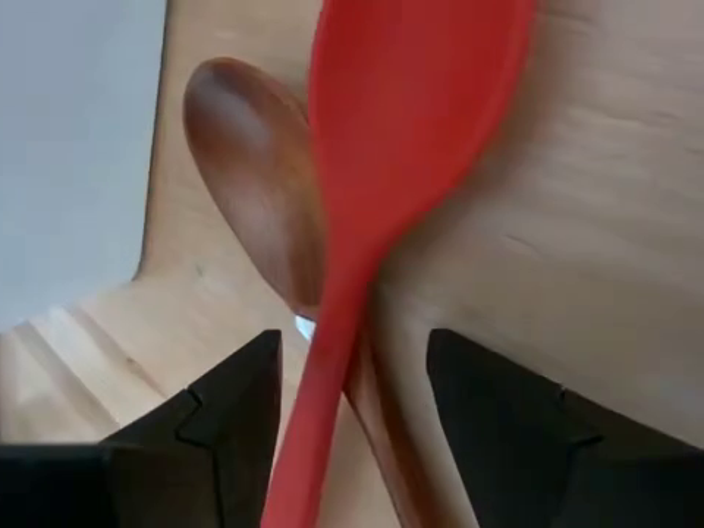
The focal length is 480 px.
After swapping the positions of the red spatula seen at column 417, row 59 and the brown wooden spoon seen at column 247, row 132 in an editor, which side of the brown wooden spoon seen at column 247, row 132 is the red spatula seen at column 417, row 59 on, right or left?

left

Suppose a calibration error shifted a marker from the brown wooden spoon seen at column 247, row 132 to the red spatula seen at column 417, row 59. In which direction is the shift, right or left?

right

